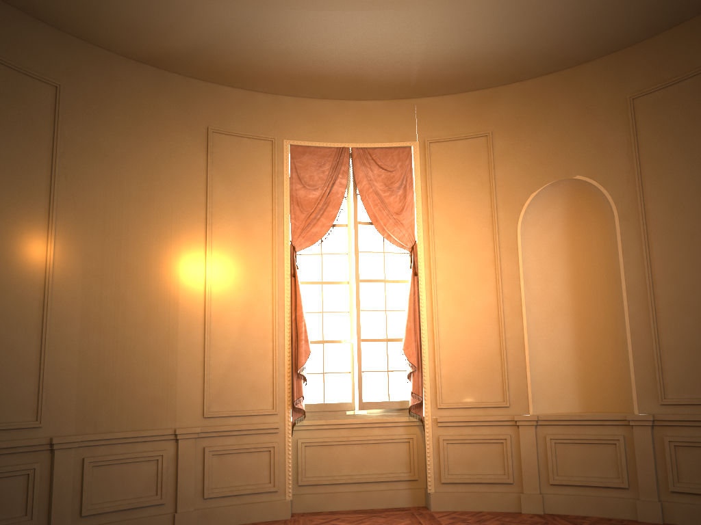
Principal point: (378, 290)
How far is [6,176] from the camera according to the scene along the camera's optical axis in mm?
4624

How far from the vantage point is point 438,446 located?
5943mm

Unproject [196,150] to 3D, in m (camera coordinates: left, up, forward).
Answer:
(1.77, 1.36, 5.89)

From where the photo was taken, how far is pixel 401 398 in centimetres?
624

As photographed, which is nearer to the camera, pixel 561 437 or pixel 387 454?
pixel 561 437

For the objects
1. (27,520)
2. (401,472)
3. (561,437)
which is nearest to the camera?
(27,520)

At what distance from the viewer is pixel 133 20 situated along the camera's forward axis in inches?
199

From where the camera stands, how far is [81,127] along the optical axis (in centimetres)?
518

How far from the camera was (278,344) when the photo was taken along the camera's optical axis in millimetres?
5945

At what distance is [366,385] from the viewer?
616 centimetres

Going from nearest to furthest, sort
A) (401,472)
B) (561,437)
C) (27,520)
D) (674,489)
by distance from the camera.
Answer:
(27,520)
(674,489)
(561,437)
(401,472)

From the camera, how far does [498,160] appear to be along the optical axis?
6.23 m

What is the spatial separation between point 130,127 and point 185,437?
2.84 meters

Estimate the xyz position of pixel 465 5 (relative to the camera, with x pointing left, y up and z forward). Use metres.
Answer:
(-0.72, 2.34, 4.98)

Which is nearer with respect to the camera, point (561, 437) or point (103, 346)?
point (103, 346)

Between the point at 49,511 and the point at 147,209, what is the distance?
2613 mm

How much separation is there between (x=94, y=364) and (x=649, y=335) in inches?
186

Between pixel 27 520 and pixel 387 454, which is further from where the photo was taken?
pixel 387 454

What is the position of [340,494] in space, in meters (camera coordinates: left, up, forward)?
(0.38, -2.03, 6.02)

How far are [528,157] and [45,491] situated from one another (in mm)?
5173

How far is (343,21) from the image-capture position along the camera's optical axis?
16.9ft

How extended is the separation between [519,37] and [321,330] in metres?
3.38

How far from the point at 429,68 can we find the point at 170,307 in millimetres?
3365
